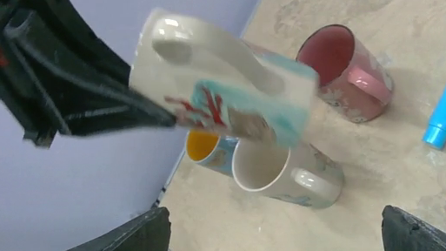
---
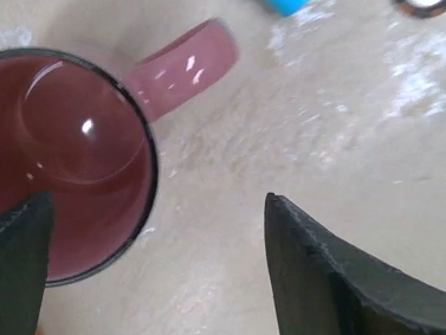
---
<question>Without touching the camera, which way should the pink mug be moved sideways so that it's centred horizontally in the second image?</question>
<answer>right</answer>
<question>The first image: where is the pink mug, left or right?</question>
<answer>right</answer>
